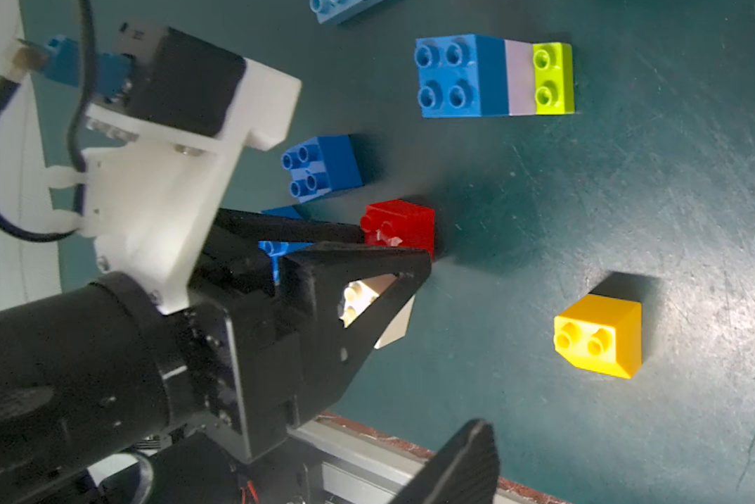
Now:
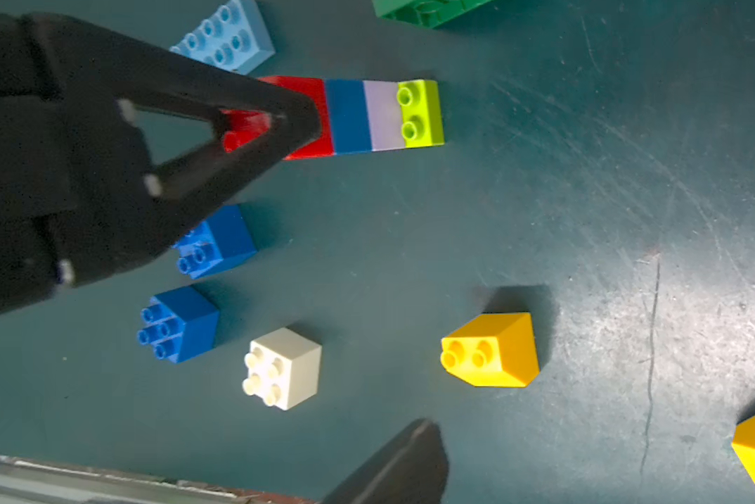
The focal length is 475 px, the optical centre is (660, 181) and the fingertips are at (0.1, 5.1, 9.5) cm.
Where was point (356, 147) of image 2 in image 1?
[494, 111]
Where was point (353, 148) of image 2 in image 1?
[492, 111]
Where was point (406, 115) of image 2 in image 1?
[541, 79]
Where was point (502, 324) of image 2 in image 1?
[616, 313]
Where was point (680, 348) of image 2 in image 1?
out of view
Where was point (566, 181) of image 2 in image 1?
[706, 175]
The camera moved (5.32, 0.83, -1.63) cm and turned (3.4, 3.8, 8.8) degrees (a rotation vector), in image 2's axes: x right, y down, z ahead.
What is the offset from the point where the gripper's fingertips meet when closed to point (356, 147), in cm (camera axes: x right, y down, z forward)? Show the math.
Match in image 1: (494, 111)
Lens distortion: small
Corrected for the turn = (494, 111) rotated by (-3.4, -3.8, -8.8) degrees = (452, 167)
Disparity in x = 452 - 356 = 96 px
Pixels from centre = 452 - 660 = -208 px
Depth = (focal length * move right - pixels from centre * move ahead) / disparity = (475 * 5.32 - (-208) * (-1.63)) / 96 = (2527 - 339.04) / 96 = 2187.96 / 96 = 22.8 cm
Right of the camera = (x - centre x) * depth / focal length = (356 - 660) * 22.8 / 475 = -14.6 cm
Down from the camera = (y - centre y) * depth / focal length = (147 - 181) * 22.8 / 475 = -1.6 cm
From the fingertips = (right, down, depth) - fingertips = (-14.6, -1.6, 22.8) - (0.1, 5.1, 9.5) = (-14.7, -6.7, 13.3) cm
Would closing now pinch that exact spot? no
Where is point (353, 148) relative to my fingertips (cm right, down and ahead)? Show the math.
Match in image 1: (492, 111)
Lens distortion: small
Corrected for the turn = (492, 111) rotated by (-3.4, -3.8, -8.8) degrees = (450, 167)
Disparity in x = 450 - 353 = 97 px
Pixels from centre = 450 - 660 = -210 px
Depth = (focal length * move right - pixels from centre * move ahead) / disparity = (475 * 5.32 - (-210) * (-1.63)) / 97 = (2527 - 342.3) / 97 = 2184.7 / 97 = 22.5 cm
Right of the camera = (x - centre x) * depth / focal length = (353 - 660) * 22.5 / 475 = -14.5 cm
Down from the camera = (y - centre y) * depth / focal length = (148 - 181) * 22.5 / 475 = -1.6 cm
From the fingertips = (right, down, depth) - fingertips = (-14.5, -1.6, 22.5) - (0.1, 5.1, 9.5) = (-14.6, -6.7, 13.0) cm
Would closing now pinch that exact spot? no
